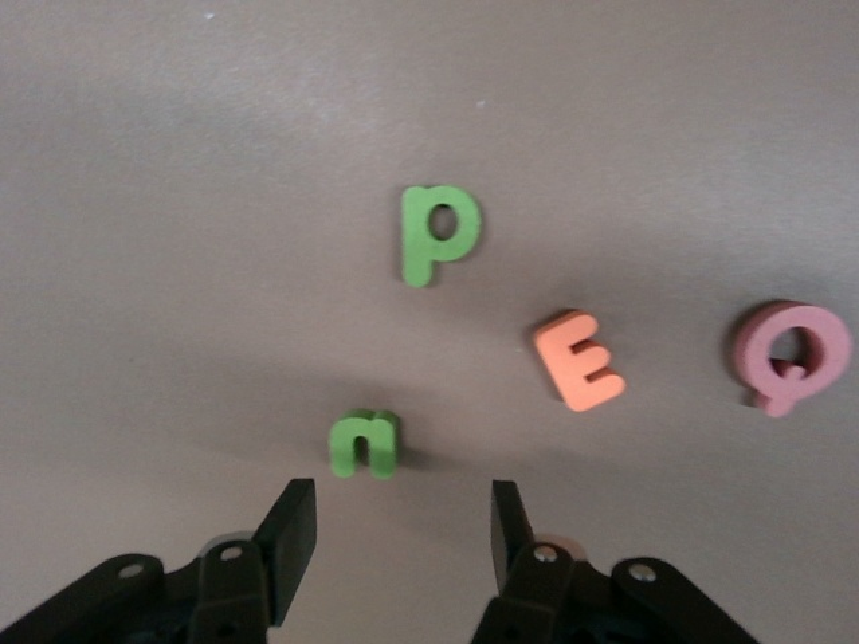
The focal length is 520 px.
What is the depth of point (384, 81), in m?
0.164
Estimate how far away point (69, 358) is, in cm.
19.5
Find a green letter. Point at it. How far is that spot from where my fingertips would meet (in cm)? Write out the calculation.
Where the fingertips would meet: pixel (401, 524), depth ≈ 16.4 cm
Green letter: pixel (424, 248), depth ≈ 16.9 cm
Ahead = object depth - fingertip depth = 16.9 - 16.4 = 0.5 cm
Right of the fingertips ≈ 0.7 cm
Down from the fingertips ≈ -8.8 cm
Total distance = √(ahead² + right² + down²) = √(0.5² + 0.7² + (-8.8)²) = 8.8 cm
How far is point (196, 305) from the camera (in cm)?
18.7
